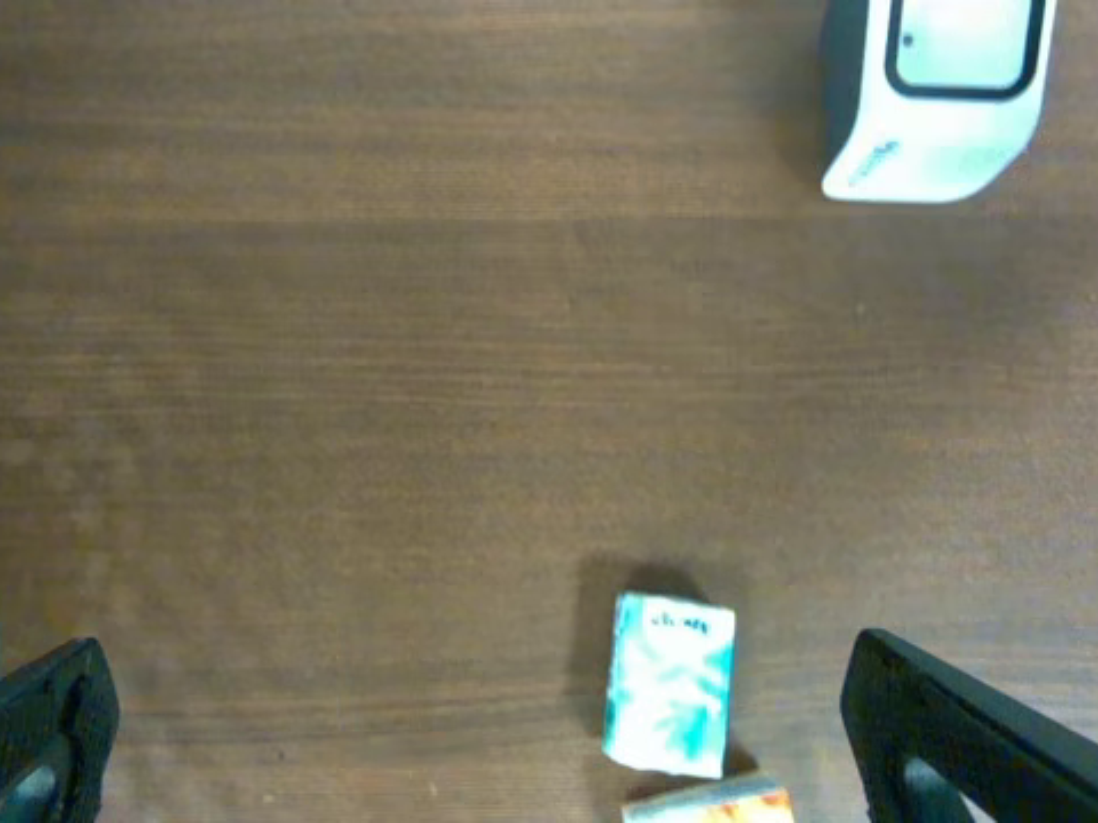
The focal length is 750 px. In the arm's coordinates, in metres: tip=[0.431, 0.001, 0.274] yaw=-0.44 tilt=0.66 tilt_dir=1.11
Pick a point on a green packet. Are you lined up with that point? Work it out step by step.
Green packet: pixel (669, 696)
Where the gripper would land if lowered vertically: (474, 596)
Gap right in the image ≈ 0.089 m
Gap up in the image ≈ -0.043 m
Image right, in the arm's axes = (cos(yaw), sin(yaw)) = (cos(-0.44), sin(-0.44)) = (0.905, -0.426)
Image up, in the arm's axes = (-sin(yaw), cos(yaw)) = (0.426, 0.905)
Move = gap right · image right + gap up · image up = 0.089 · (0.905, -0.426) + (-0.043) · (0.426, 0.905) = (0.062, -0.077) m
Target = tip + move = (0.431, 0.001) + (0.062, -0.077) = (0.493, -0.076) m
Length of the move = √(0.062² + (-0.077)²) = 0.099 m
Lined up (within 0.02 m)? 0.099 ≥ 0.02, so no
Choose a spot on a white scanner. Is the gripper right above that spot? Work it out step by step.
White scanner: pixel (932, 60)
Where the gripper would land if lowered vertically: (474, 596)
Gap right in the image ≈ 0.219 m
Gap up in the image ≈ 0.254 m
Image right, in the arm's axes = (cos(yaw), sin(yaw)) = (cos(-0.44), sin(-0.44)) = (0.905, -0.426)
Image up, in the arm's axes = (-sin(yaw), cos(yaw)) = (0.426, 0.905)
Move = gap right · image right + gap up · image up = 0.219 · (0.905, -0.426) + 0.254 · (0.426, 0.905) = (0.306, 0.137) m
Target = tip + move = (0.431, 0.001) + (0.306, 0.137) = (0.737, 0.138) m
Length of the move = √(0.306² + 0.137²) = 0.335 m
Lined up (within 0.02 m)? 0.335 ≥ 0.02, so no
